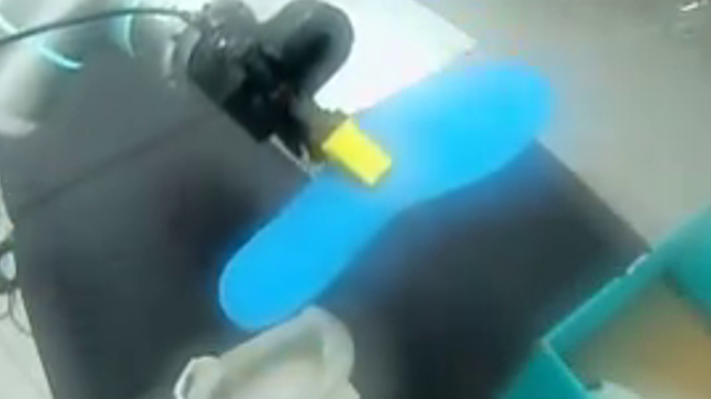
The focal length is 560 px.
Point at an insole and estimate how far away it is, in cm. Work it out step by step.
Pixel: (458, 125)
Opposite edges: (220, 292), (532, 70)
Size in pixels = √((532 − 220)² + (292 − 70)²) = 383 px
True size ≈ 25.5 cm
Distance from the camera = focal length × true size ÷ size in pixels = 560 × 25.5 ÷ 383 = 37.3 cm
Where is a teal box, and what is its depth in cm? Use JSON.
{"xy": [709, 262], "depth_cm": 56.4}
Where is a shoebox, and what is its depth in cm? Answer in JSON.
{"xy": [699, 328], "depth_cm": 60.4}
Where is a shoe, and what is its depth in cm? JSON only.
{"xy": [281, 381], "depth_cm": 50.9}
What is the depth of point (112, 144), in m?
0.72
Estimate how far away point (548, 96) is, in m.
0.35
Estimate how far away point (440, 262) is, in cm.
64.4
